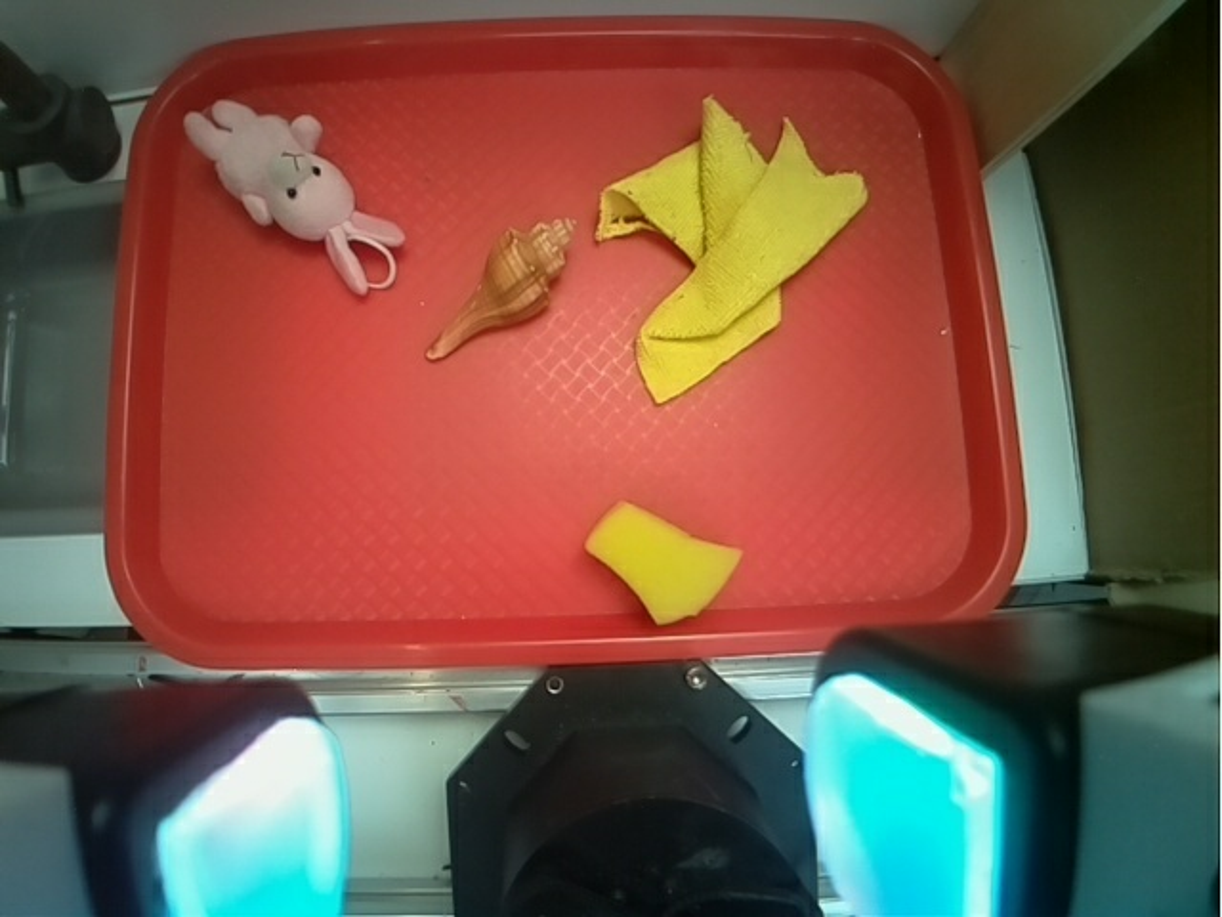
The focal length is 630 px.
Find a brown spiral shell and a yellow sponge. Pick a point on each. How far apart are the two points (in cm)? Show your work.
Brown spiral shell: pixel (505, 289), depth ≈ 26.3 cm
Yellow sponge: pixel (659, 558), depth ≈ 25.4 cm
Gap across the image ≈ 12.8 cm
Depth gap = 26.3 - 25.4 = 0.9 cm
Distance = sqrt(gap across the image^2 + depth gap^2) = sqrt(12.8^2 + 0.9^2) = 12.8 cm
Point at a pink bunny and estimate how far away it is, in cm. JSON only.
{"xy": [285, 184], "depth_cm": 25.9}
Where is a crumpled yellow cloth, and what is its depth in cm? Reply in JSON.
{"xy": [736, 241], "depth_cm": 26.5}
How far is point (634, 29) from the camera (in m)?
0.289
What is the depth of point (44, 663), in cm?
27.8
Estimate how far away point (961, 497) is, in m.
0.281
